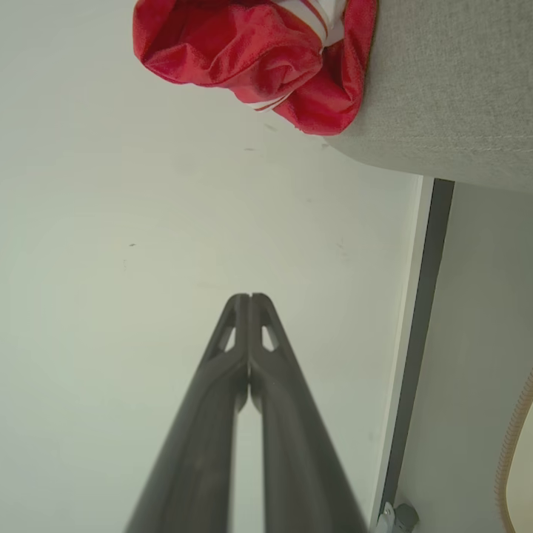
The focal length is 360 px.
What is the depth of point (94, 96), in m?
0.53
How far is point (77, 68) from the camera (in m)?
0.51
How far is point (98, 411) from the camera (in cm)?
77.1
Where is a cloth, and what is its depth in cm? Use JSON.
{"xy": [278, 50], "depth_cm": 20.5}
